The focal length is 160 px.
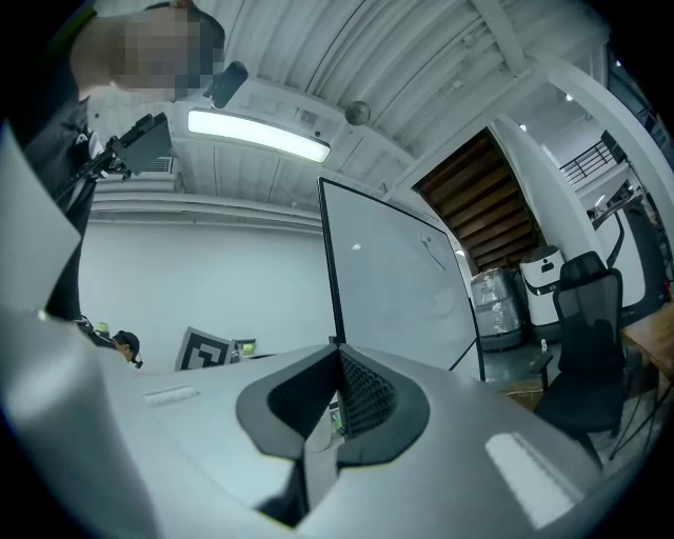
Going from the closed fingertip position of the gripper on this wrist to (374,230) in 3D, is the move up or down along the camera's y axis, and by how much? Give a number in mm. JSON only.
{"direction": "up", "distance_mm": 206}

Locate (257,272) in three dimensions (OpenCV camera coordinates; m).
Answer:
(-1.050, 0.063, 1.938)

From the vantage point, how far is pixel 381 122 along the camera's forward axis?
4.067ft

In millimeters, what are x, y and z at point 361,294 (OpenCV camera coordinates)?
(71, 82, 478)

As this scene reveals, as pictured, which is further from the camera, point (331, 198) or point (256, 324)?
point (256, 324)

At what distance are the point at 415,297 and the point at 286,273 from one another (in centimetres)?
182.2

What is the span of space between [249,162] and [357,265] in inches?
72.25

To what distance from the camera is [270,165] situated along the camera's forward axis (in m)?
1.560

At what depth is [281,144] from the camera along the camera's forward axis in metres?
1.066

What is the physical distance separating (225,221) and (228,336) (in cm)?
150.3

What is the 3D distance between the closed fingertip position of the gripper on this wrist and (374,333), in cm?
38.6

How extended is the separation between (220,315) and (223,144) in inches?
69.07

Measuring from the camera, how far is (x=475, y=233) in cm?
211.2

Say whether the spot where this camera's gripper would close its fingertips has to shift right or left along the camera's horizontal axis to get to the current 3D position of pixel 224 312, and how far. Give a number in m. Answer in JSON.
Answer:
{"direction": "left", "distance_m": 1.307}

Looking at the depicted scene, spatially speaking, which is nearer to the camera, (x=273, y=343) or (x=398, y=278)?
(x=398, y=278)

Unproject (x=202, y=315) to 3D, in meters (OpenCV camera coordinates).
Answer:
(-1.539, 0.546, 1.446)

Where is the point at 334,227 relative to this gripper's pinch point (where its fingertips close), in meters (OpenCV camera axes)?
(-0.006, -0.184, 0.413)

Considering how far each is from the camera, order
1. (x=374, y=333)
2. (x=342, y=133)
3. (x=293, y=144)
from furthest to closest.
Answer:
(x=342, y=133)
(x=293, y=144)
(x=374, y=333)

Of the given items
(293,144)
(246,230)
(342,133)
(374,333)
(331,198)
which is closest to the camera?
(374,333)

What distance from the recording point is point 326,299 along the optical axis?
226.1 centimetres

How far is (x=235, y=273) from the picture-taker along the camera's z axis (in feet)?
5.896

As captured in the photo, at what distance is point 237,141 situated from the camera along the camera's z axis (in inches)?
40.06

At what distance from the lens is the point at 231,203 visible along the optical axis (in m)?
1.568

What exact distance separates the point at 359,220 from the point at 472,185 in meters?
2.270

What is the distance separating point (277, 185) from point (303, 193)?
37.4 cm

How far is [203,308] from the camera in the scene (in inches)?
58.09

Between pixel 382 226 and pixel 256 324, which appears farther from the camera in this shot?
pixel 256 324
